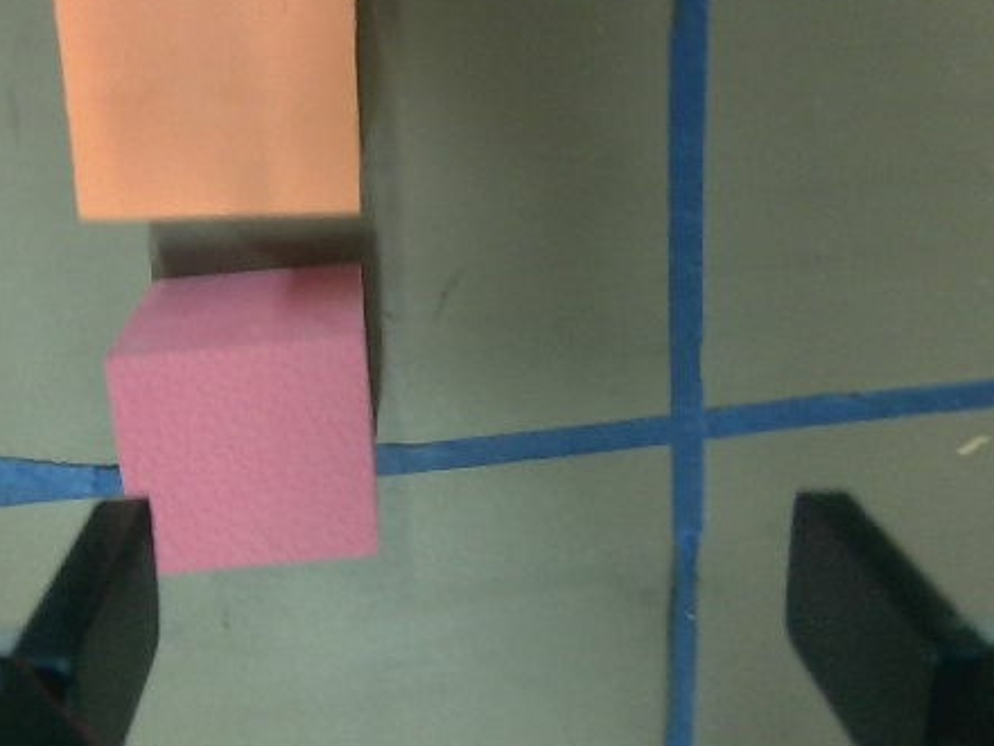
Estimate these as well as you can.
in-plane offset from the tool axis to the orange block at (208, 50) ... Left 51 mm and up 66 mm
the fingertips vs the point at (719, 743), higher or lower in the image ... Higher
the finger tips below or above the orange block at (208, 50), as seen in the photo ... Below
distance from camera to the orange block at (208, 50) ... 217 mm
